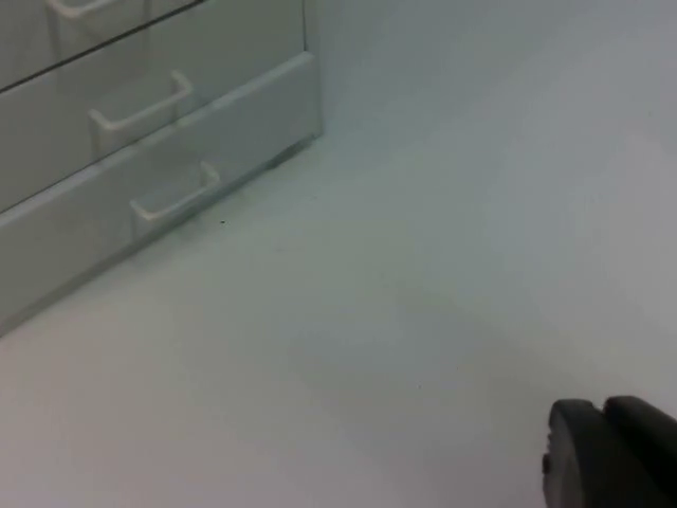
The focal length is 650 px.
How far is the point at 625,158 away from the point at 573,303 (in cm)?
18.5

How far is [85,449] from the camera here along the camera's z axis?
0.417m

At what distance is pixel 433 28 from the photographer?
2.448ft

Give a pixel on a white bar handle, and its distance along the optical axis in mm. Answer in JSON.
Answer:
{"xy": [183, 203], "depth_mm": 516}

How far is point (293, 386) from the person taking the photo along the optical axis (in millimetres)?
443

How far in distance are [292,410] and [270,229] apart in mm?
170

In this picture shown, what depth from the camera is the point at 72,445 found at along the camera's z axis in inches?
16.53

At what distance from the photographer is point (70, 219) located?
45.7 cm

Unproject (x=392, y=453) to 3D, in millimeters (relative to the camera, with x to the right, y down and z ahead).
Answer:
(32, 119, 411)

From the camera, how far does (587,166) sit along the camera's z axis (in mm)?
586

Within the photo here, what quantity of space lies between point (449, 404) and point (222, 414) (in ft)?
0.493

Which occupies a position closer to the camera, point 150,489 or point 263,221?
point 150,489

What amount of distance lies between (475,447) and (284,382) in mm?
133

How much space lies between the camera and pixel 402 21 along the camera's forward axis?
756mm

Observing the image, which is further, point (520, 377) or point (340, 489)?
point (520, 377)

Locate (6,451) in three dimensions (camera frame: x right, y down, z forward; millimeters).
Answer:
(-214, 118, 417)

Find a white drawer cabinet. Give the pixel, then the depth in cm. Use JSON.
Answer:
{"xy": [159, 138], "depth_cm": 47.3}

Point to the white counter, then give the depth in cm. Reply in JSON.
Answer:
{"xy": [402, 295], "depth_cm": 49.4}

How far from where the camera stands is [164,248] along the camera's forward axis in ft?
1.738
